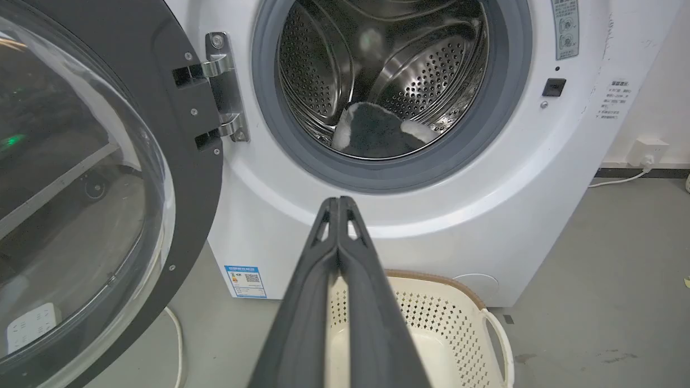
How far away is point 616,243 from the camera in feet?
2.477

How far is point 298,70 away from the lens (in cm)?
42.8

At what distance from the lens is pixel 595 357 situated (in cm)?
53.0

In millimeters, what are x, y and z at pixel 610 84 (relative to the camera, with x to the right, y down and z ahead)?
(313, -129, 310)

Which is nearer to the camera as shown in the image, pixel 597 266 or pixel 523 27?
pixel 523 27

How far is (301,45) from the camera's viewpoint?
16.29 inches

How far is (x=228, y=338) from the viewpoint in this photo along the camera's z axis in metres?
0.570

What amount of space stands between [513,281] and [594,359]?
22.7 centimetres

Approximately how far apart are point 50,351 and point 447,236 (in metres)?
0.508

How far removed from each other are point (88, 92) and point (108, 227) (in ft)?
0.465

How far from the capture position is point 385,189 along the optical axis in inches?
17.37

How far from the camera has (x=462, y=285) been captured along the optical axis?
1.603ft

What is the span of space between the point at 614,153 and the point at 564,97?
89.7 cm

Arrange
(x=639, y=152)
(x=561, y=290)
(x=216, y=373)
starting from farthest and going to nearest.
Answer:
(x=639, y=152) → (x=561, y=290) → (x=216, y=373)

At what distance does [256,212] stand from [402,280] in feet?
0.961

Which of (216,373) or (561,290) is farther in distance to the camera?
(561,290)

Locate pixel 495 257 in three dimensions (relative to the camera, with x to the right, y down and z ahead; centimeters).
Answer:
(26.7, 11.3, 49.2)

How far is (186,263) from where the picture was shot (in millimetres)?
353

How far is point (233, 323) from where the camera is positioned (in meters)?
0.594

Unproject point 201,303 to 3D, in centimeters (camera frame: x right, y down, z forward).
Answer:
(-33.4, 25.6, 62.9)

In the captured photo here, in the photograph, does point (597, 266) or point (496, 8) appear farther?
point (597, 266)

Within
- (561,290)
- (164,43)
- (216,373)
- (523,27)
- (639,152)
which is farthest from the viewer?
(639,152)

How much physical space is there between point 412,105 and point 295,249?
0.352 meters
